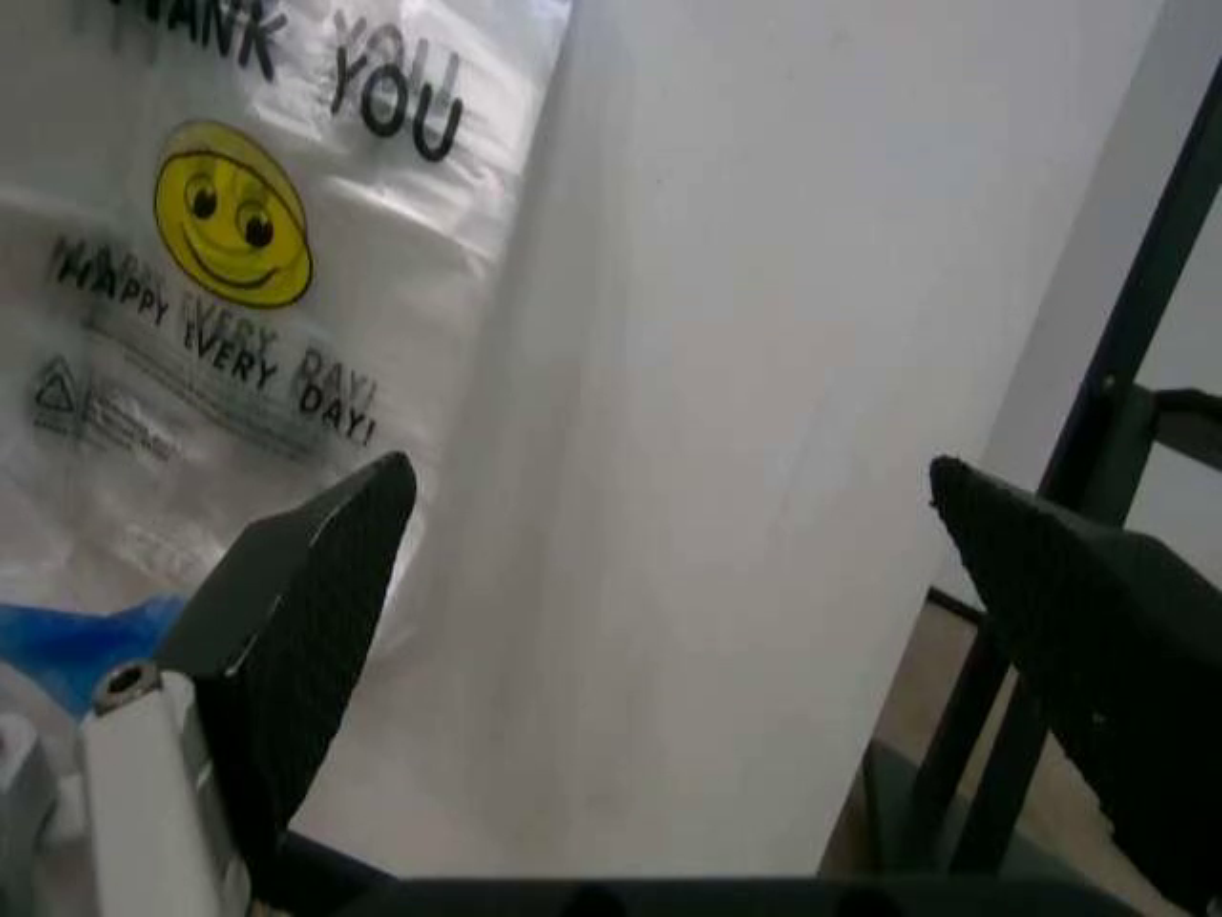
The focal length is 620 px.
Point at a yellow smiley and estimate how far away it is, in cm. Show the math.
Location: (231, 214)
Endpoints: (182, 268), (281, 170)
Size in the image = √((281 - 182)² + (268 - 170)²) = 139 px
Real size ≈ 7.8 cm
Depth = focal length × real size / size in the image = 620 × 7.8 / 139 = 34.8 cm
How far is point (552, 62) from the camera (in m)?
0.344
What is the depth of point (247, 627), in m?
0.076
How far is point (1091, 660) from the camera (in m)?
0.083
